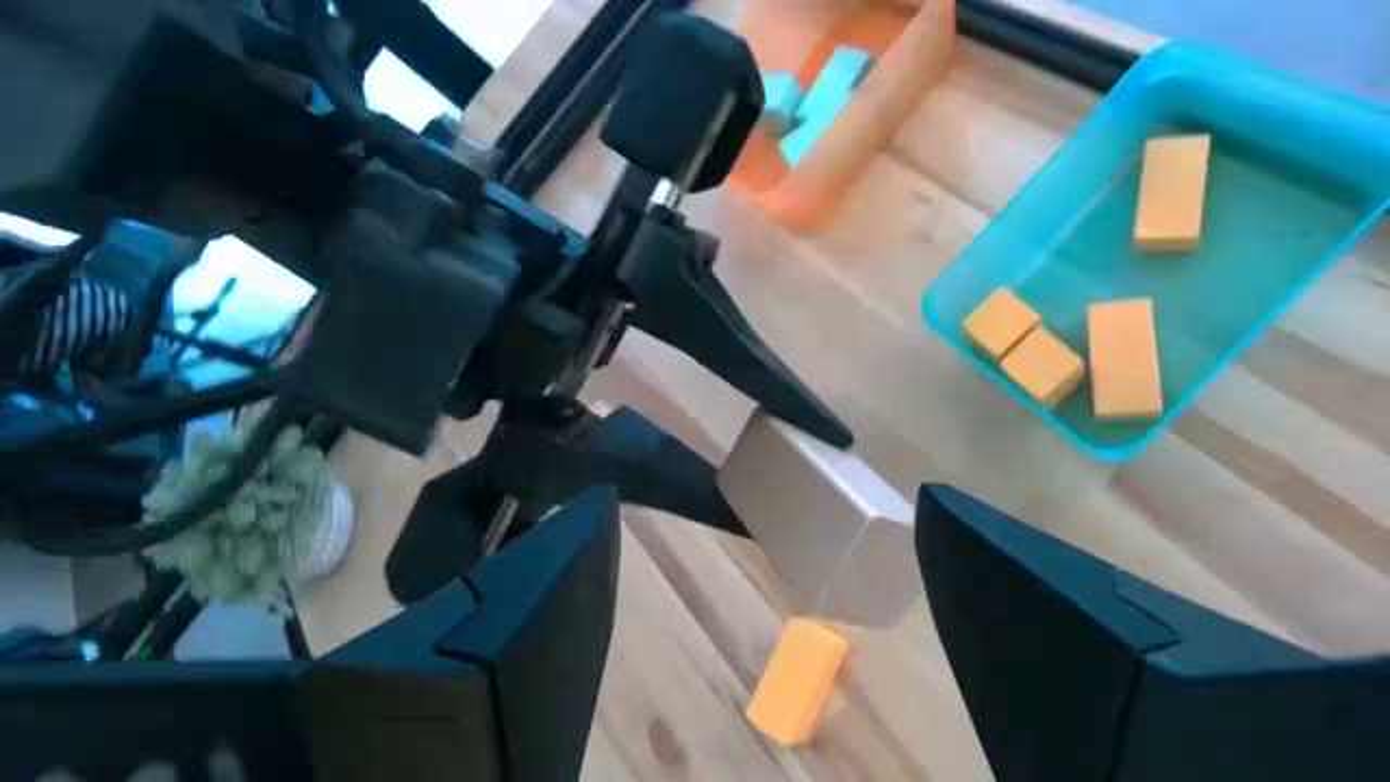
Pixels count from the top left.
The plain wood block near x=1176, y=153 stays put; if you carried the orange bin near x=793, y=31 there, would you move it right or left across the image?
right
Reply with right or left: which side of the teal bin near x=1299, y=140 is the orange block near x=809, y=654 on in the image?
left
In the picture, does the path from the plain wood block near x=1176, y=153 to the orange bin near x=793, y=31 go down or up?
up
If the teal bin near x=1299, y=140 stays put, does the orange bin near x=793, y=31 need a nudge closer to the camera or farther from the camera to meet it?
closer
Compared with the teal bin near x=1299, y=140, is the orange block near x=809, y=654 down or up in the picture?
down
